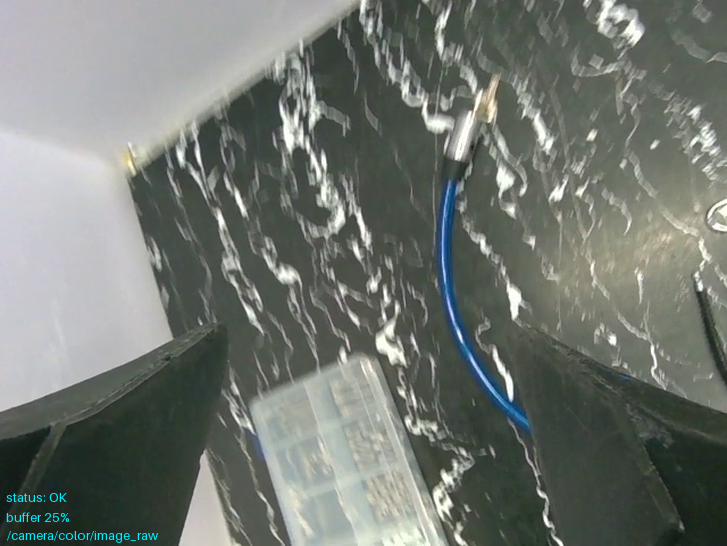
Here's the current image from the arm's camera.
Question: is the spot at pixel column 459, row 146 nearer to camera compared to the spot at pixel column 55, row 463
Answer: No

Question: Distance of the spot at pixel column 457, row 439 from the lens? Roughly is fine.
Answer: 44 cm

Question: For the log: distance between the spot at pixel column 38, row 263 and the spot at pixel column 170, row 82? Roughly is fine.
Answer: 25 cm

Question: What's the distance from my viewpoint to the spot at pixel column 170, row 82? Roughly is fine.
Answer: 58 cm

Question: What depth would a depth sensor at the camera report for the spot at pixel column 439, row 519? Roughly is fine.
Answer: 44 cm

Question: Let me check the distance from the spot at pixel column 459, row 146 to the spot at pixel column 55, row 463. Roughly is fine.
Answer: 42 cm

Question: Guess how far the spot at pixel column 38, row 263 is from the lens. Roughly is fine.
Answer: 52 cm

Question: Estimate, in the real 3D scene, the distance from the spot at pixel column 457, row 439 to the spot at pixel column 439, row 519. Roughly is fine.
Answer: 7 cm

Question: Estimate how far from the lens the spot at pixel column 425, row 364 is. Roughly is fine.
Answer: 46 cm

